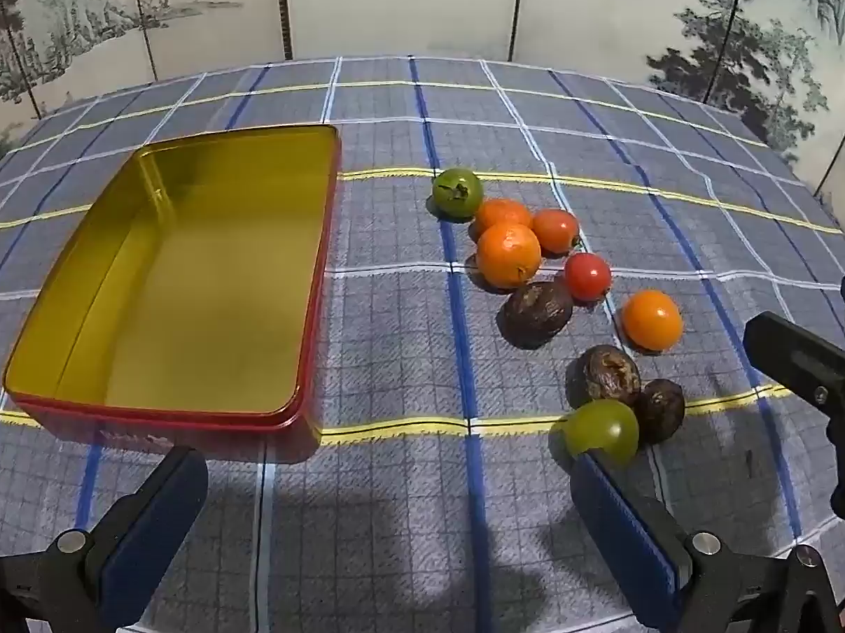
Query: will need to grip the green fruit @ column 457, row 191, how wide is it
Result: 3.5cm
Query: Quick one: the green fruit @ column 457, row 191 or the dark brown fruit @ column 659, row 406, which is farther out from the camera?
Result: the green fruit
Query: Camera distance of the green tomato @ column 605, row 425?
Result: 17.2cm
